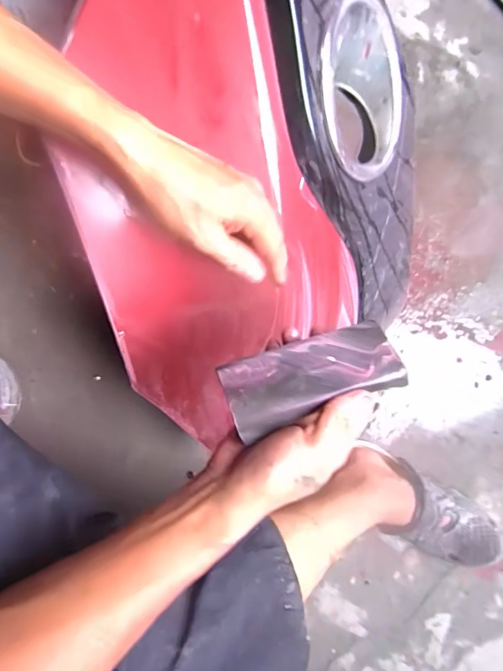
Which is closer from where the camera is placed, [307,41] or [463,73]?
[307,41]

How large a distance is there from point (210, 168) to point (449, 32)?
33.36 inches

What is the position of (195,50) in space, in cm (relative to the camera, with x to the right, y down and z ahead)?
(-4.8, -24.7, 35.1)

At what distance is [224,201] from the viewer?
29.9cm

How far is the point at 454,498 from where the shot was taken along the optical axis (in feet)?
1.974

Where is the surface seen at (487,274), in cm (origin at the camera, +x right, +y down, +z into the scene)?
(43.1, -11.1, 73.9)

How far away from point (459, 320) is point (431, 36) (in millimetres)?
594

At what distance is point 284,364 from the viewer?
12.56 inches

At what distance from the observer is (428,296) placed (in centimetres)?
72.7

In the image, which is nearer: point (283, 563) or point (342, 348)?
point (342, 348)

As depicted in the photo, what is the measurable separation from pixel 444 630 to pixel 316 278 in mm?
587

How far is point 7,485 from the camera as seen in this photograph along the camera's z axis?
0.351 meters

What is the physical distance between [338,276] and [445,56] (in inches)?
25.28

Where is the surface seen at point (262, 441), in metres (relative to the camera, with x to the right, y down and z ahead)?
(0.008, 0.077, 0.293)

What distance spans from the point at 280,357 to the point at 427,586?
21.50 inches

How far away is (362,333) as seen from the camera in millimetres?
329

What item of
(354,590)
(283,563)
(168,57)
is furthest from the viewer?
(354,590)

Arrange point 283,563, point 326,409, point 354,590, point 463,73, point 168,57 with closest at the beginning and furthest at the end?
point 326,409 → point 168,57 → point 283,563 → point 354,590 → point 463,73

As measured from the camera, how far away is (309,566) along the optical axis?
18.02 inches

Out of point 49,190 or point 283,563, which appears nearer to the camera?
point 283,563

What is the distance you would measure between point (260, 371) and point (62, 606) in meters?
0.197

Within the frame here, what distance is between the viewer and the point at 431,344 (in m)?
0.712

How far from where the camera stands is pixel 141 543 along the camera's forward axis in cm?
27.3
